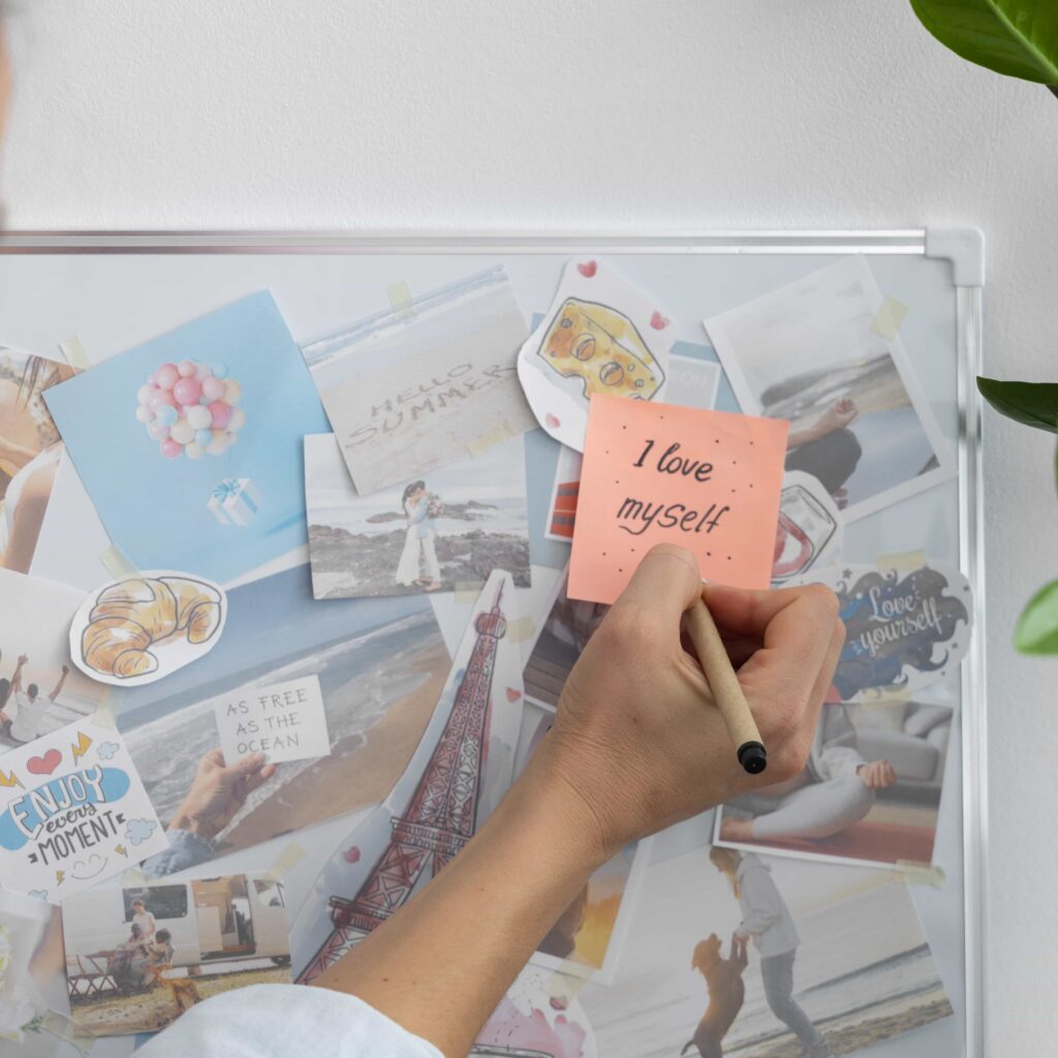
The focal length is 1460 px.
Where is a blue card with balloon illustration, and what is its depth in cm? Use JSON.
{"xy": [198, 441], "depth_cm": 56.6}
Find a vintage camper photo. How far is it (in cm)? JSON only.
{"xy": [170, 948], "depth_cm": 56.2}
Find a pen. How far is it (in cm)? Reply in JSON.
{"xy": [724, 689], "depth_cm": 48.3}
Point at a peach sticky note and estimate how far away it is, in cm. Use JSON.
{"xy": [676, 494], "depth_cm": 56.1}
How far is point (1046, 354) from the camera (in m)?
0.564
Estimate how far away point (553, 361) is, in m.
0.565
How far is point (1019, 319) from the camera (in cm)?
56.7
